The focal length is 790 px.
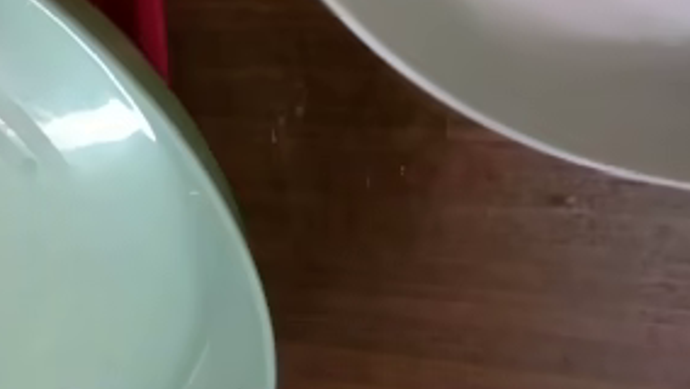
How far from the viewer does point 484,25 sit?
138mm

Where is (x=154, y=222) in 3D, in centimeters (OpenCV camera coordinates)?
(-3.7, 0.6, 15.0)

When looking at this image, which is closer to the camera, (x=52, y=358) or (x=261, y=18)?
(x=261, y=18)

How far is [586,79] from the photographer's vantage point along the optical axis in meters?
0.142

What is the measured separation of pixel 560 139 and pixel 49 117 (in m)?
0.088

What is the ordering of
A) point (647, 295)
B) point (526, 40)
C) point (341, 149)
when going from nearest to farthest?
1. point (526, 40)
2. point (341, 149)
3. point (647, 295)

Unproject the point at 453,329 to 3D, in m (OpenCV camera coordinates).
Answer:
(0.023, 0.031, 0.193)

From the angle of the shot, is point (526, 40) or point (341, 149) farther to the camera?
point (341, 149)

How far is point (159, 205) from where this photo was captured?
147 mm

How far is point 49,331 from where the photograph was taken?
17.5 cm

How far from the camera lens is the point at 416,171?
165mm

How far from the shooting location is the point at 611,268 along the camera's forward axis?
0.181 metres

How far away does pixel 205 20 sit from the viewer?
14.3 centimetres

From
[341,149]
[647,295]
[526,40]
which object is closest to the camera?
[526,40]

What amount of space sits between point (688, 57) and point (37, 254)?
5.05 inches

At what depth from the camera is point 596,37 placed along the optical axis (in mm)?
143

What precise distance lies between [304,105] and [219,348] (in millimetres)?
51

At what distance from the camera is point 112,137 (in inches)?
5.53

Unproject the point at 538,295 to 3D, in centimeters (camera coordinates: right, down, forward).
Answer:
(4.0, 2.1, 18.6)

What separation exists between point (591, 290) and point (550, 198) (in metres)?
0.027

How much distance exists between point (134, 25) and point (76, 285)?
0.066m

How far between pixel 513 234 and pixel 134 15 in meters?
0.092
